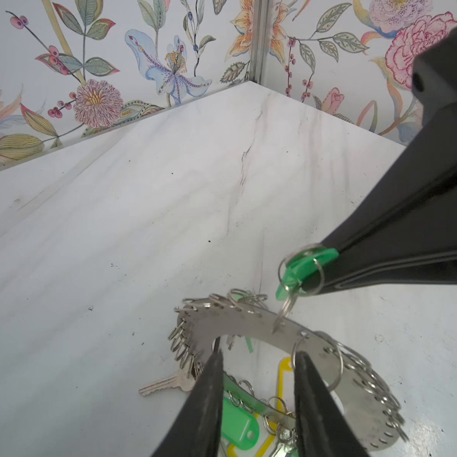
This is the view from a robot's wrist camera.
**After a horizontal flip of the picture, would the small silver metal key located at (183, 381) sit further to the left or right than the green key tag located at (299, 267)?**
Right

**In the camera view, which side of the small silver metal key located at (183, 381), right or left, faces toward the gripper?**
Right

**If something moved straight from the lens to each object at the same pace, which trip, to the green key tag located at (299, 267) or the small silver metal key located at (183, 381), would be quicker?**
The green key tag

**Suppose someone insists the green key tag located at (299, 267) is not closer to the camera than the green-tagged key located at (238, 430). Are they right or wrong?**
Wrong

**If the screen darkens row by row starting at the bottom, which of the green key tag located at (299, 267) or the green-tagged key located at (238, 430) goes dark first?**
The green-tagged key

